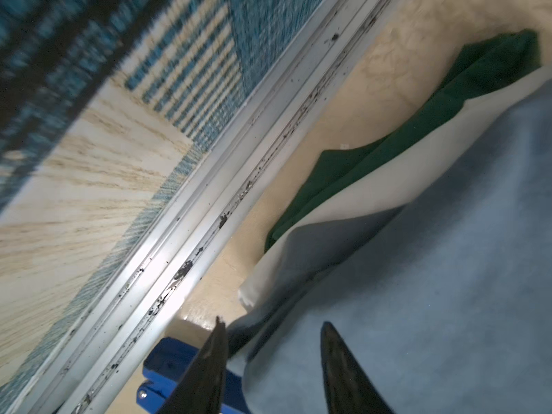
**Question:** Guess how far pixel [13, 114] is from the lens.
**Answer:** 77 millimeters

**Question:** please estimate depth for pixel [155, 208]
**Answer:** 229 millimeters

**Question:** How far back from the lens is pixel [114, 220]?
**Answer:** 176 millimeters

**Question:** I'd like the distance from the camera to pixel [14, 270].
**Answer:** 124 millimeters

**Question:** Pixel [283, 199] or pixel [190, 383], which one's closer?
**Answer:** pixel [190, 383]

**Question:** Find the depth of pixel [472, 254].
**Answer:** 116 millimeters

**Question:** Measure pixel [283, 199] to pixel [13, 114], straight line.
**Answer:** 153 millimeters

